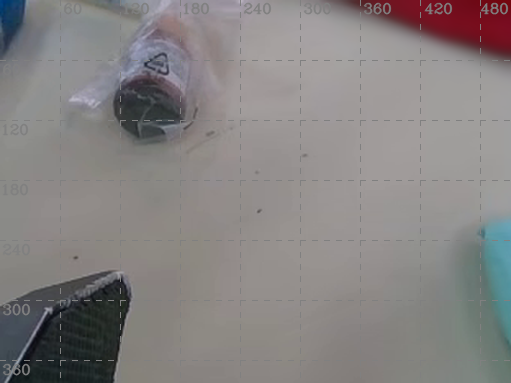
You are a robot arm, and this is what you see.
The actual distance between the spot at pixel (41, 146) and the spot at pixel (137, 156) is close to 0.037 metres.
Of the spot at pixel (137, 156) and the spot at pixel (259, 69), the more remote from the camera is the spot at pixel (259, 69).
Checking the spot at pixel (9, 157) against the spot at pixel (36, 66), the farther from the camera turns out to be the spot at pixel (36, 66).
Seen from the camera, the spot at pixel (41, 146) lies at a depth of 0.255 metres.
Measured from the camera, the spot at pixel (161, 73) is 0.260 metres away.
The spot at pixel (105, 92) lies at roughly 0.280 metres from the camera.
